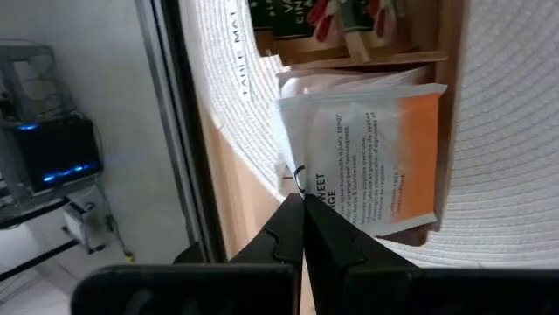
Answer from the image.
<question>Let me know how far beyond the point at column 353, row 250 the white-orange tea sachet at pixel column 376, row 157 sits along the viewing direction. No need to be exact.</question>
<answer>about 5 centimetres</answer>
<question>Let me know how far beyond the point at column 118, row 35 the point at column 75, row 277 sits along the viewing direction. No need to be exact.</question>
<answer>about 179 centimetres</answer>
<question>Let me know how far beyond the point at column 240, row 96 the point at column 154, row 216 sits along the viewing direction. No need to be exact.</question>
<answer>about 182 centimetres</answer>
